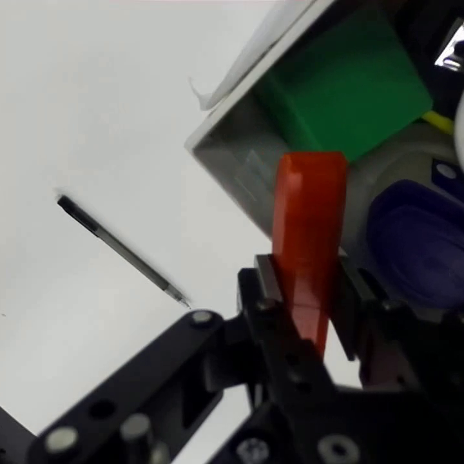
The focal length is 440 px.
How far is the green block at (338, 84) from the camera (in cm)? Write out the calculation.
Actual span ≈ 5.0 cm
Edge pixels: (311, 41), (377, 145)
Span in the image = sqrt((377 - 311)^2 + (145 - 41)^2) = 123 px
Distance = focal length * actual span / span in the image = 440 * 5.0 / 123 = 17.9 cm
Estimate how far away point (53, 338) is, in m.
0.546
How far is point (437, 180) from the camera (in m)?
0.206
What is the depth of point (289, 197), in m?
0.140
